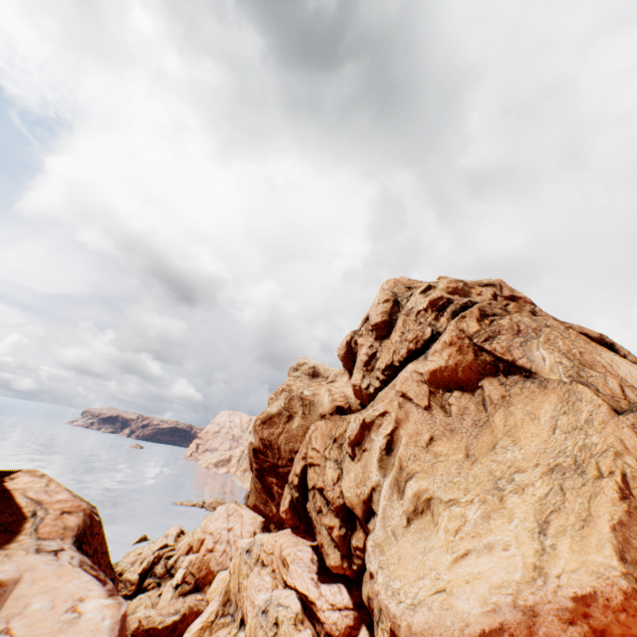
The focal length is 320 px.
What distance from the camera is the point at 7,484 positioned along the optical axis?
19016 millimetres

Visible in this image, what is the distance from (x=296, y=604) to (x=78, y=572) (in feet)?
52.5

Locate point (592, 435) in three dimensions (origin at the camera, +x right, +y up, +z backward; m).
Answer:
(12.53, -5.34, -14.55)

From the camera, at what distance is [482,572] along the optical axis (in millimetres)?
11094

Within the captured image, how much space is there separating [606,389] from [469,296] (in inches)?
402

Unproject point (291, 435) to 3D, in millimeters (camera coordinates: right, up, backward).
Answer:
(-2814, -12025, -32750)

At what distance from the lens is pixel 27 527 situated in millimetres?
16344

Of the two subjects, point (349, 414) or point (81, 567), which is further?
point (349, 414)

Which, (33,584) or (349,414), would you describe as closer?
(33,584)

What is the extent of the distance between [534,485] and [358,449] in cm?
835

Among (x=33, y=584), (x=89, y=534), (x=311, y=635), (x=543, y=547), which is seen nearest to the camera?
(x=543, y=547)

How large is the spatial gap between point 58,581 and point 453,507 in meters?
17.6

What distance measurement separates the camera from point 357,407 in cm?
2570

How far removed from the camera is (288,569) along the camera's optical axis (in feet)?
83.2

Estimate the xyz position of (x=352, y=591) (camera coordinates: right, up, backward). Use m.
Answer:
(2.23, -17.71, -20.64)

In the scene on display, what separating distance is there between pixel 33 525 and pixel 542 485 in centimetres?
2479

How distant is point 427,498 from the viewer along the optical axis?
45.8ft

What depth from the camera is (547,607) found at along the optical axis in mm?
9953

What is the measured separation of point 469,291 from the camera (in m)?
25.6

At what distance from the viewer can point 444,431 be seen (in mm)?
17422

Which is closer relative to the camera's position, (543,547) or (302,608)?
(543,547)

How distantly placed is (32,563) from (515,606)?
19818 mm

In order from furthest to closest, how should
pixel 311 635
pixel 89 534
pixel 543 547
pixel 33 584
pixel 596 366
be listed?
pixel 311 635
pixel 596 366
pixel 89 534
pixel 33 584
pixel 543 547
